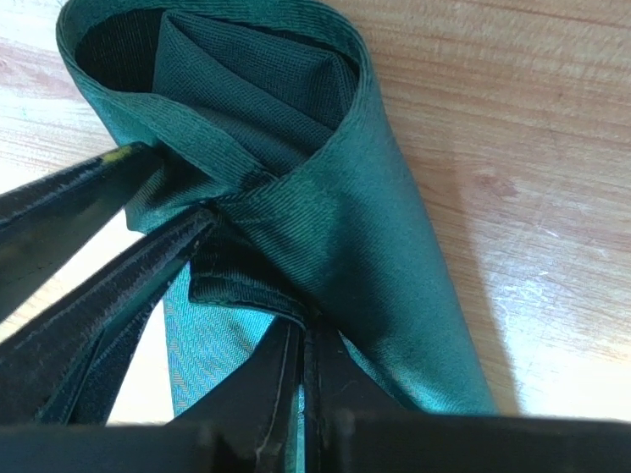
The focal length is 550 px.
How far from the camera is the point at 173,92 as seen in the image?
125 millimetres

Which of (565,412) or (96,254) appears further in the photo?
(96,254)

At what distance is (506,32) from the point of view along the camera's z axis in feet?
0.322

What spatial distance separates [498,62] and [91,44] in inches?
3.27

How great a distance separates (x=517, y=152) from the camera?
4.41 inches

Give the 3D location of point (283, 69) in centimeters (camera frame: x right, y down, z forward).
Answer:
(-0.7, -3.5, 11.6)

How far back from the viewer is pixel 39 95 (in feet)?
0.500

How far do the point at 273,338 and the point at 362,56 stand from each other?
0.200 feet

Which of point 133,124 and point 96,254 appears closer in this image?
point 133,124

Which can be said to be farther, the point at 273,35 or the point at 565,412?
the point at 565,412

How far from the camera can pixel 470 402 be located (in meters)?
0.146

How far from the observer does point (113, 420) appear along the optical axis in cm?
31.0

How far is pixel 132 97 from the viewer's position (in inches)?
4.48

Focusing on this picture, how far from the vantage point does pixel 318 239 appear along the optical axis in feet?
0.382

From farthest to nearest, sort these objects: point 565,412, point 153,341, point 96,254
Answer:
point 153,341, point 96,254, point 565,412

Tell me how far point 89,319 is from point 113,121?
49mm

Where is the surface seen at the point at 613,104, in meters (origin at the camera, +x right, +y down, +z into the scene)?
(0.053, -0.024, 0.099)

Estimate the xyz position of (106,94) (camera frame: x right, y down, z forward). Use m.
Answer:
(-0.044, -0.030, 0.114)

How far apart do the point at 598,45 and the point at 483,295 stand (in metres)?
0.067

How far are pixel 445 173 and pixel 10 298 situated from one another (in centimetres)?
9.9

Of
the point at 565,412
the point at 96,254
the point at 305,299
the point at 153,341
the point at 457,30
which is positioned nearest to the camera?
the point at 457,30

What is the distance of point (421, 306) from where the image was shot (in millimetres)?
128

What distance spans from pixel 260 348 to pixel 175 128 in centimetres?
4.9
